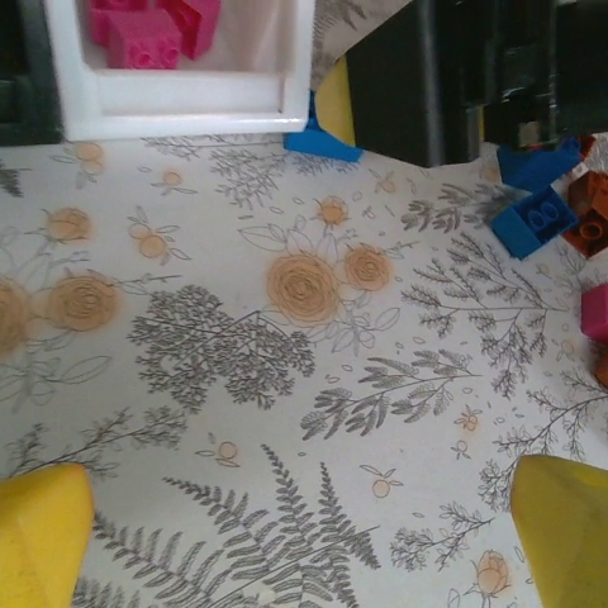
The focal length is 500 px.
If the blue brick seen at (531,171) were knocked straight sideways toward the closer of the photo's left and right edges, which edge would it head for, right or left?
Right
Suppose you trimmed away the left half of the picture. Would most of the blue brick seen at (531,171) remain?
Yes
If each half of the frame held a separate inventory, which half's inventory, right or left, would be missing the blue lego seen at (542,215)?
Left
